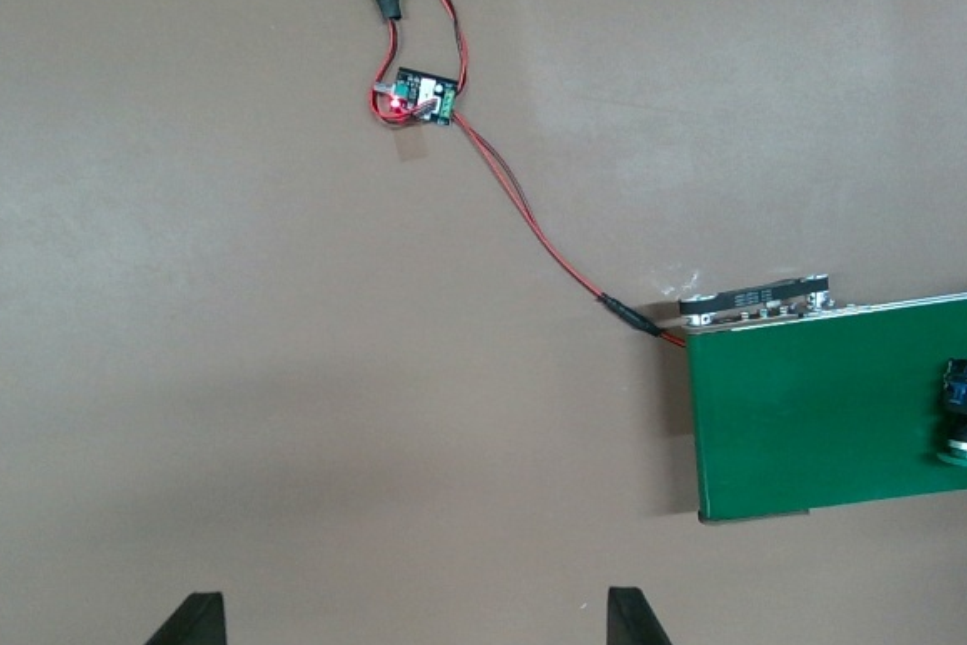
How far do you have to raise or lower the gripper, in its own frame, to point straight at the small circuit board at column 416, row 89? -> Move 244 mm up.
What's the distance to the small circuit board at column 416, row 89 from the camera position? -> It's about 509 mm away.
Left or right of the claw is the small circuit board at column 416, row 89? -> Pretty sure it's left.
